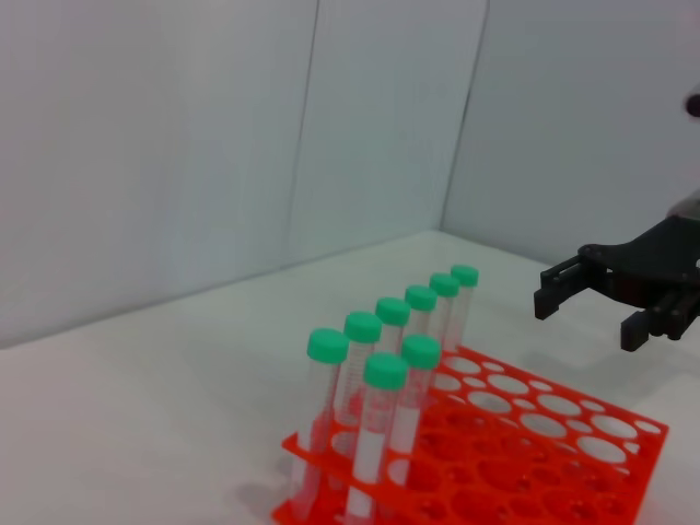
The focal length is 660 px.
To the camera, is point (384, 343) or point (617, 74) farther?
point (617, 74)

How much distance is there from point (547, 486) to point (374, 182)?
55.8 cm

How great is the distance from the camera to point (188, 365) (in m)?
0.524

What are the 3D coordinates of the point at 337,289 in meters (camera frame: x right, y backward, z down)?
(-0.006, -0.730, 0.026)

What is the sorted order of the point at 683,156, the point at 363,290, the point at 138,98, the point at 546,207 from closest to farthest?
the point at 138,98
the point at 363,290
the point at 683,156
the point at 546,207

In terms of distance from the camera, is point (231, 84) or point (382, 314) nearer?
point (382, 314)

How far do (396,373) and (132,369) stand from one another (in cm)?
26.7

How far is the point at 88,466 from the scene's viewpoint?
1.296 feet

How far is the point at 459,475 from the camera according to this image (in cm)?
35.8

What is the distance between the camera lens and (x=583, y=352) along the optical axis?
67.5cm

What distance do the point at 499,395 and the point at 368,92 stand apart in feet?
1.473

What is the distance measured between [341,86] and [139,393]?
0.418 m

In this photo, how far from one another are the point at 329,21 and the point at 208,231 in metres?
0.250

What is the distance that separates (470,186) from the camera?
1.014 meters

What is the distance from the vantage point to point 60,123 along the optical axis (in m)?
0.494

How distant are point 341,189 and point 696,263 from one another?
16.63 inches

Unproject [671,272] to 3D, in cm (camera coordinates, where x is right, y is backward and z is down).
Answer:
(23.5, -48.2, 0.5)

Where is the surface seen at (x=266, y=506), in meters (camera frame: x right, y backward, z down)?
(-0.044, -0.387, 0.140)

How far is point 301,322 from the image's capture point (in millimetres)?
634

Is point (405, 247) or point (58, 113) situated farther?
point (405, 247)

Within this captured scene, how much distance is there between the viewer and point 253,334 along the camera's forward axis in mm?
594

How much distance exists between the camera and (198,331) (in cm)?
58.1

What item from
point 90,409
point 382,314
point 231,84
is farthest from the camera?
point 231,84
